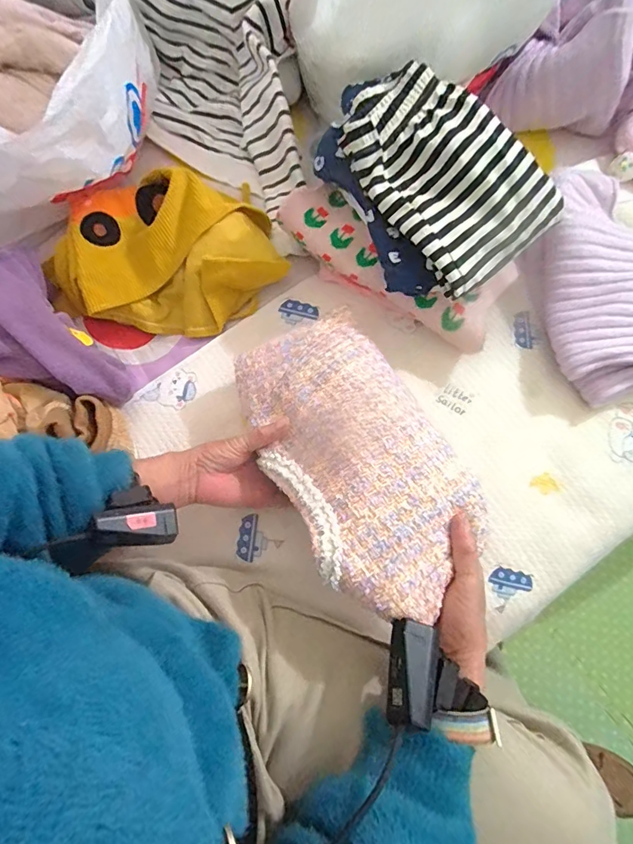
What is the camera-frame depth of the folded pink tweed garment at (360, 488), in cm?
42.7
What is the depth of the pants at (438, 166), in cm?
46.2
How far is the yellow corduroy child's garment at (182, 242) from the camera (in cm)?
56.0
